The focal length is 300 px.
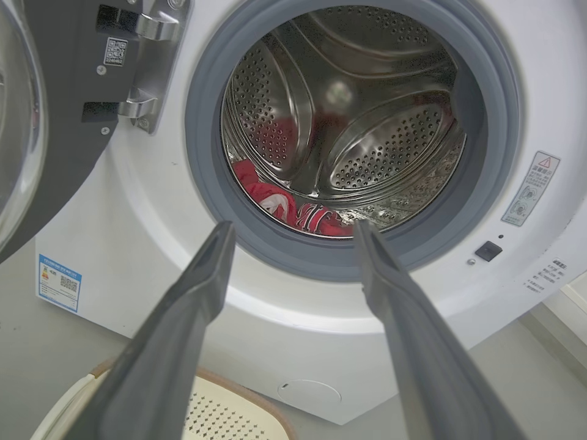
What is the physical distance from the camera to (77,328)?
1.724ft

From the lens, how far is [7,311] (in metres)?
0.490

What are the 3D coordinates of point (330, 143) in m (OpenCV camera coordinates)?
(0.086, -0.181, 0.705)

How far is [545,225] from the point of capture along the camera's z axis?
1.044 ft

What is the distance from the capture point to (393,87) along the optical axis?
621 mm

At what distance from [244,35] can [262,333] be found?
39.1 cm

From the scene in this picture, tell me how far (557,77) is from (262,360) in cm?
52.3

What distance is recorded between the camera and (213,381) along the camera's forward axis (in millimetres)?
428

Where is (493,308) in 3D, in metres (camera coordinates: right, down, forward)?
(0.253, 0.113, 0.375)

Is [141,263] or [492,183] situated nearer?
[492,183]

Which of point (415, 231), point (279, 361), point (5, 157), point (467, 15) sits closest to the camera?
point (5, 157)

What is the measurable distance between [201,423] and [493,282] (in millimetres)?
464

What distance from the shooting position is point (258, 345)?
482 mm

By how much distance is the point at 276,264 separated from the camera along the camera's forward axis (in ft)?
1.338

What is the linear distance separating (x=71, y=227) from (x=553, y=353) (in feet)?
6.180

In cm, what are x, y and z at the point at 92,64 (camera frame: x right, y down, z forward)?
(-15.2, -11.7, 22.3)

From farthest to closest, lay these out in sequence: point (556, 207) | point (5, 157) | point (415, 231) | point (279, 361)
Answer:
point (279, 361), point (415, 231), point (556, 207), point (5, 157)

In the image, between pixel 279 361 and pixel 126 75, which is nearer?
pixel 126 75

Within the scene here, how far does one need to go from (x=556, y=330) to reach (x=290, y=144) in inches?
63.73

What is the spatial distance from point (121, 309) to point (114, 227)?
169 millimetres

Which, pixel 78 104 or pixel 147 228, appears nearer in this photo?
pixel 78 104

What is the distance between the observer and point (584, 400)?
1235mm

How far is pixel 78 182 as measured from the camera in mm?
287
